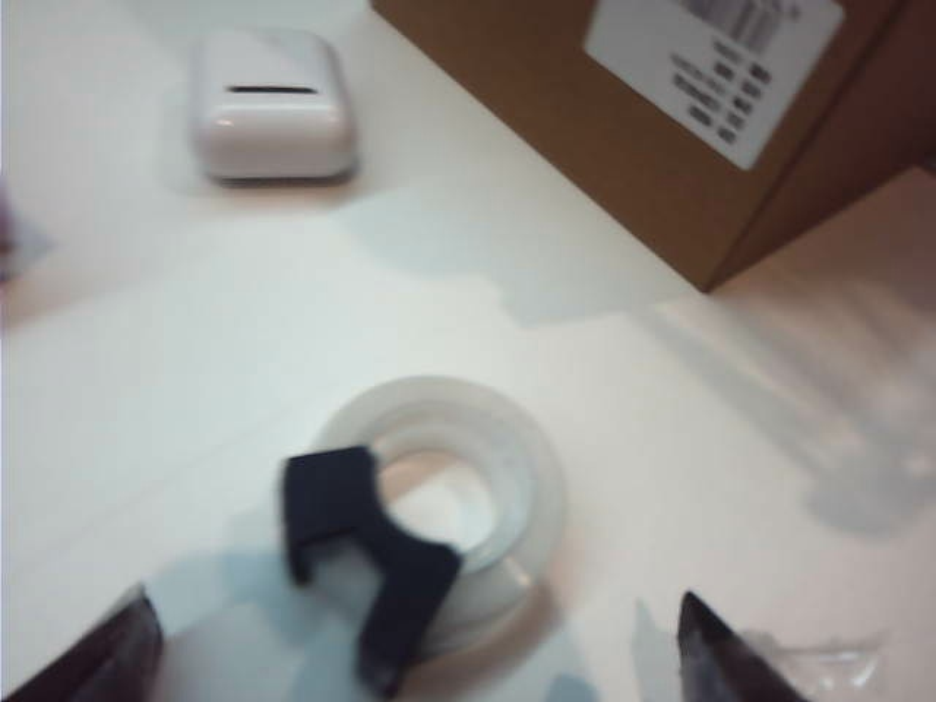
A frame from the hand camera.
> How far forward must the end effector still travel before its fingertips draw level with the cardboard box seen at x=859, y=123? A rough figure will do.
It's 10 centimetres.
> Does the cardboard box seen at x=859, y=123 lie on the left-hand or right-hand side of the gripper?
Confirmed: right.
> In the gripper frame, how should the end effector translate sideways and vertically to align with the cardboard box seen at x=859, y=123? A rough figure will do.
Go 10 centimetres to the right and 5 centimetres up.
